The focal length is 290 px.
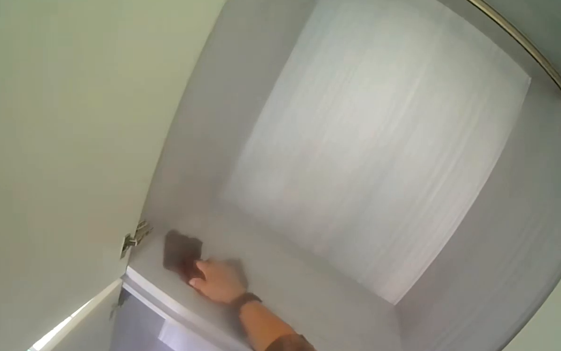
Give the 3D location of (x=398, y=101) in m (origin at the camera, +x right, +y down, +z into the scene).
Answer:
(0.385, -0.245, 0.867)

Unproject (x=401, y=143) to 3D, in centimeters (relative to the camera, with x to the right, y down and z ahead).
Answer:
(39.9, -11.3, 89.1)

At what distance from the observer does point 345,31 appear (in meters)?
0.859

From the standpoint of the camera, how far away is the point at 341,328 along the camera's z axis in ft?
3.367

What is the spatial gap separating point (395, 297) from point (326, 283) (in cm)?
28.5

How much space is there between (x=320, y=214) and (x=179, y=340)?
1106 millimetres

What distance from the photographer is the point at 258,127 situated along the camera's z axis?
971 mm

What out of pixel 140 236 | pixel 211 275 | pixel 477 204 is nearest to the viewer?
pixel 140 236

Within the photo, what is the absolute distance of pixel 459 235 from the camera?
35.45 inches

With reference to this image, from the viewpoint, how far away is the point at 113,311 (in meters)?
0.545

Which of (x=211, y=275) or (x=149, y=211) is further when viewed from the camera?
(x=149, y=211)

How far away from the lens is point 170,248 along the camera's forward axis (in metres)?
0.658

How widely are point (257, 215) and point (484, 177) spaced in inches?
33.61

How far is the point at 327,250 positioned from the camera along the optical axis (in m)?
1.006

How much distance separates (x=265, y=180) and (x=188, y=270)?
0.463m

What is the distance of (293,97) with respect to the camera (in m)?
0.935

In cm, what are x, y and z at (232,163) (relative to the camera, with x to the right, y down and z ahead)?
(-16.8, -4.4, 100.4)

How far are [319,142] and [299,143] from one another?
6.5 cm

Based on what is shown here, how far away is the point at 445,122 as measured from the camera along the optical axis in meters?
0.847

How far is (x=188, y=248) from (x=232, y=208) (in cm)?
34.4

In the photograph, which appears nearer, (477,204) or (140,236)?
(140,236)

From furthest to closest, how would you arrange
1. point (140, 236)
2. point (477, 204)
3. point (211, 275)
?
point (477, 204) > point (211, 275) > point (140, 236)
